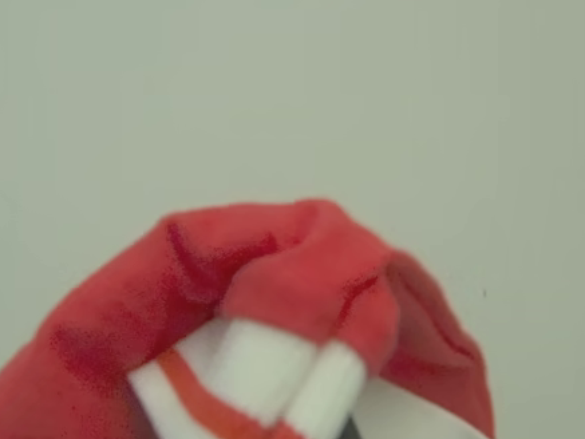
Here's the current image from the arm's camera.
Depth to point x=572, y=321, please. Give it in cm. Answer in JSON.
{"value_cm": 62.3}
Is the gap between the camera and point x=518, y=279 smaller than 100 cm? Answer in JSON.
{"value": true}
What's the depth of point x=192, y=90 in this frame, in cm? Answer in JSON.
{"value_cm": 55.4}
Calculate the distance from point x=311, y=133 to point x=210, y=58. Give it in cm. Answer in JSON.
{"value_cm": 10.2}
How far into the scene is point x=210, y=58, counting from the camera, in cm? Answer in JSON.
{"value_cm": 55.3}
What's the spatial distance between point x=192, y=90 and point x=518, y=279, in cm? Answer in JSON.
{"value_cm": 33.2}
